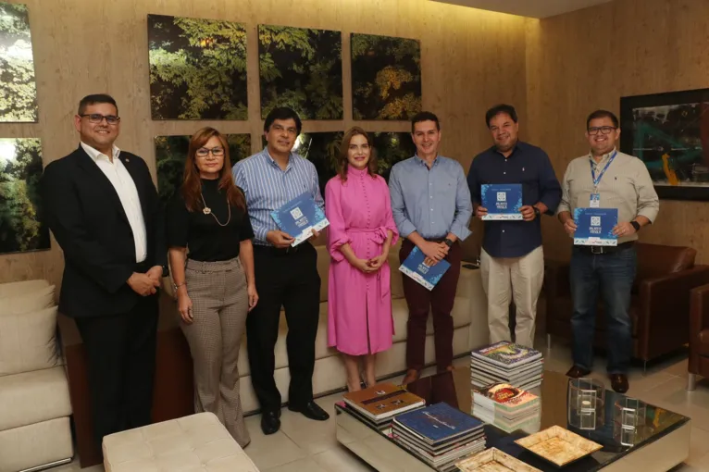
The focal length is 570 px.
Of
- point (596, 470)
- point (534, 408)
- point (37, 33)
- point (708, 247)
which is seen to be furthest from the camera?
point (708, 247)

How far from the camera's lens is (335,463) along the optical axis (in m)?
2.88

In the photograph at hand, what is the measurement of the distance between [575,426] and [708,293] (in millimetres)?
1654

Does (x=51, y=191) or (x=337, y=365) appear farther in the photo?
(x=337, y=365)

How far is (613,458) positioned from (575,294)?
1.64 meters

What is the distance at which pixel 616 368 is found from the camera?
3.74 metres

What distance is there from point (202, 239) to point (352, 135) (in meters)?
1.06

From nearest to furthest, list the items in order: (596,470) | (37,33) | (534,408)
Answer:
(596,470) → (534,408) → (37,33)

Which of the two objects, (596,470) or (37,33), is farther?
(37,33)

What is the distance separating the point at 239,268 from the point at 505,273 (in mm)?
1890

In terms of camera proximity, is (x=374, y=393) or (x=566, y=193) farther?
(x=566, y=193)

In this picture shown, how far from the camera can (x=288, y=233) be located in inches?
119

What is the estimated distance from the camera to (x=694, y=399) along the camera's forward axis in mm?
3535

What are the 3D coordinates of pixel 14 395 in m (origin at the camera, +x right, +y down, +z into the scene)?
(-1.66, 0.78, 2.79)

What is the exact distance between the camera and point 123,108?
13.0 ft

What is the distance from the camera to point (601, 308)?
13.9 ft

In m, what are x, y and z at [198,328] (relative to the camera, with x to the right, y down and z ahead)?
(-0.76, 0.45, 2.79)

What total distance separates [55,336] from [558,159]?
481 centimetres

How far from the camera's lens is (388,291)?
3.46 m

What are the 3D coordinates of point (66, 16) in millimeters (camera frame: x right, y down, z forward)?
(-1872, -1427, 3715)

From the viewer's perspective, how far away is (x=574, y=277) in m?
3.81

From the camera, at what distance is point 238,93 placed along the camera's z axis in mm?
4297

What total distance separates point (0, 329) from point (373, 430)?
1.96m
